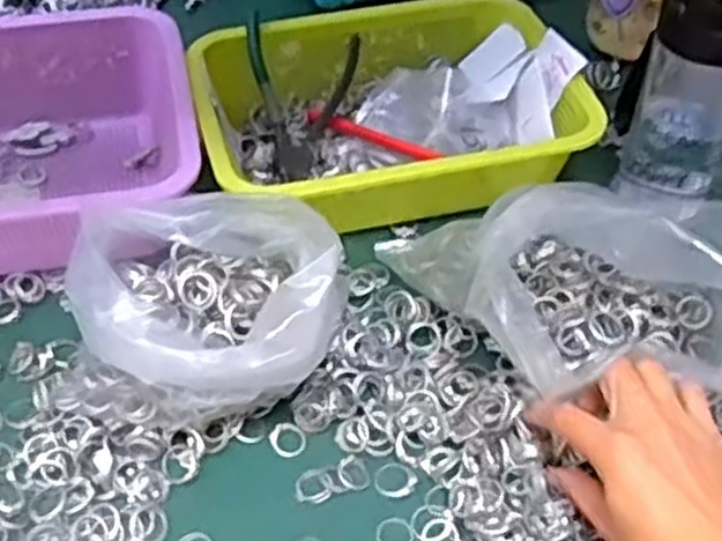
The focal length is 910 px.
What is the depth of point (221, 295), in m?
0.47
